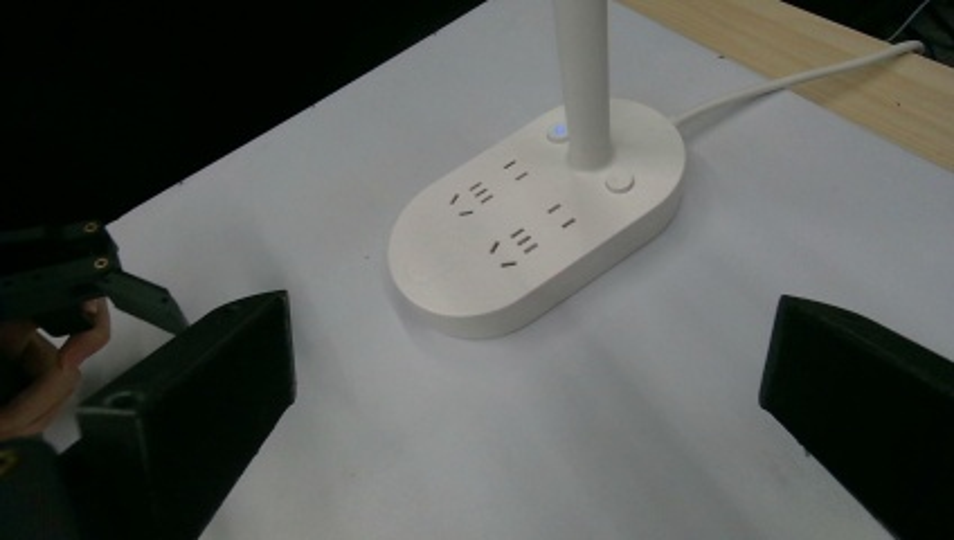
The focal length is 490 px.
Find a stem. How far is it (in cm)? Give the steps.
Pixel: (583, 77)
Endpoints: (564, 85), (609, 84)
Size in the image = sqrt((609 - 564)^2 + (85 - 84)^2) = 45 px
Actual size ≈ 2.1 cm
Depth = focal length * actual size / size in the image = 490 * 2.1 / 45 = 22.9 cm
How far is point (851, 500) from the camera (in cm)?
18.9
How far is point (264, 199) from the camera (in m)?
0.37
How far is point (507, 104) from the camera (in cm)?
35.9
